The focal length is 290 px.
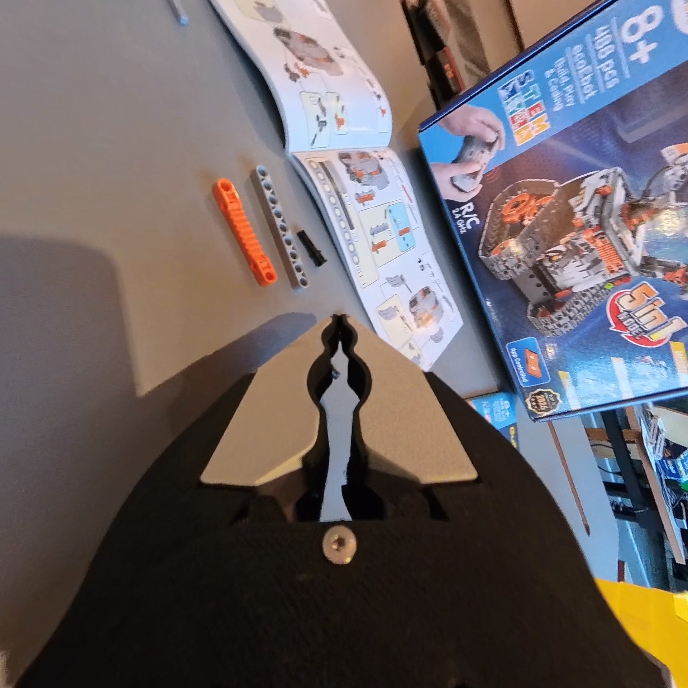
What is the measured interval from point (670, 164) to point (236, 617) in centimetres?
36.1

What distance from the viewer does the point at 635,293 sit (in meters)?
0.249

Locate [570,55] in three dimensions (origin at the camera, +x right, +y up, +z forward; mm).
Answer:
(169, 216, 216)

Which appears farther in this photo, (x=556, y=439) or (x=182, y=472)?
(x=556, y=439)

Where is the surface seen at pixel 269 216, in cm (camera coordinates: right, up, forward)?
(-4.2, 7.2, 16.3)

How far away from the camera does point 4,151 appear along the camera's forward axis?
100 millimetres

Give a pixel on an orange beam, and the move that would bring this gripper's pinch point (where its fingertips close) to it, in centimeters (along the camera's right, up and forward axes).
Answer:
(244,230), offset (-5.0, 4.5, -0.5)

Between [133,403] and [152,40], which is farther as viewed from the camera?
[152,40]

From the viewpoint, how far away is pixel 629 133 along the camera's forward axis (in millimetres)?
219

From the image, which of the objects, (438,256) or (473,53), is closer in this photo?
(438,256)

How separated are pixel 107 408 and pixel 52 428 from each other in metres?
0.015

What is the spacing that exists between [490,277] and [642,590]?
37.3cm

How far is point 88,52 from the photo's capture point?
122 millimetres

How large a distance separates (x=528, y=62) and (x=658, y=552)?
6.747 meters

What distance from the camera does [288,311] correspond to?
0.540 feet

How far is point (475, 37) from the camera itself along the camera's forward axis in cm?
330.6

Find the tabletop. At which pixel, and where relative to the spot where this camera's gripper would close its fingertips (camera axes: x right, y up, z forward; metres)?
[111, 149], offset (-0.096, 0.069, -0.032)

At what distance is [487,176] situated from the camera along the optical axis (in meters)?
0.255

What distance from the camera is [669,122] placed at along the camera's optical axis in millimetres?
211
